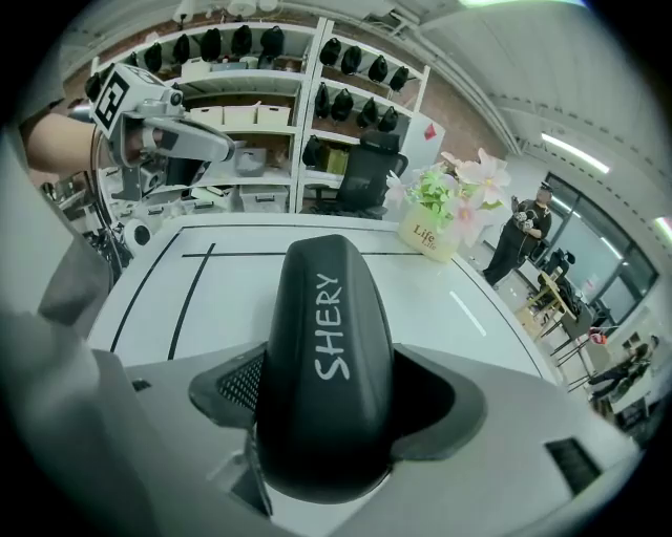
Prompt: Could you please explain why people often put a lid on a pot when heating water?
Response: A lid keeps heat and steam in, so the water boils faster.

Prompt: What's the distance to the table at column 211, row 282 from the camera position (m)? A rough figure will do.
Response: 0.14

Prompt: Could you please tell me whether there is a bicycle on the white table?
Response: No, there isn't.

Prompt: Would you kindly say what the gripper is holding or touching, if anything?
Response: It appears to have a smooth black object with white lettering between its jaws.

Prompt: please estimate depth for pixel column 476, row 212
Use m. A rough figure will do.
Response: 0.14

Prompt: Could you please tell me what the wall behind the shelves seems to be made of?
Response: The wall behind the shelves seems to be made of brick.

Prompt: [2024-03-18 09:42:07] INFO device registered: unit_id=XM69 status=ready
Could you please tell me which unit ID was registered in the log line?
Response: The unit ID is XM69.

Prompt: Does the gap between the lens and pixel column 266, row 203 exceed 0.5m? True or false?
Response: true

